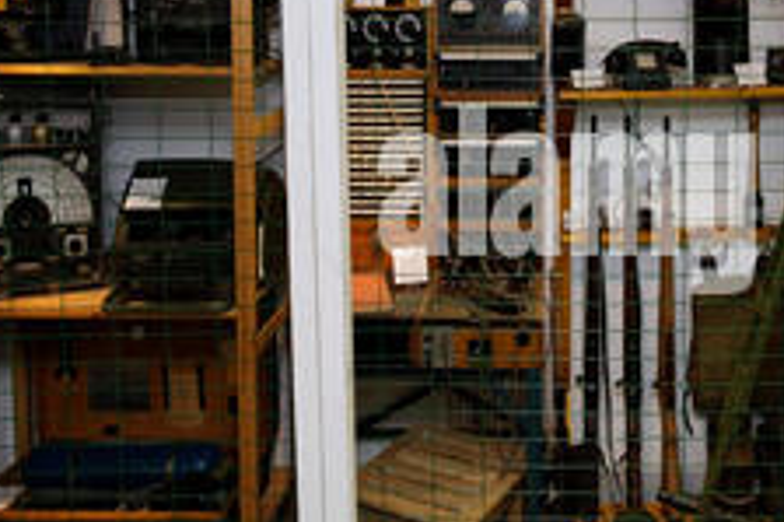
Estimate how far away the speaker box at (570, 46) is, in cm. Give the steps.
Opposite edges: (569, 12), (569, 80)
Physical size ≈ 21.1 cm
Size in pixels = 80 - 12 = 68 px
Focal length ≈ 1180 px
Distance = focal length * physical size / size in pixels = 1180 * 21.1 / 68 = 366.1 cm
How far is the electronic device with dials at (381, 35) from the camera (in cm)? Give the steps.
Opposite edges: (345, 39), (428, 39)
Physical size ≈ 25.6 cm
Size in pixels = 428 - 345 = 83 px
Distance = focal length * physical size / size in pixels = 1180 * 25.6 / 83 = 364.0 cm
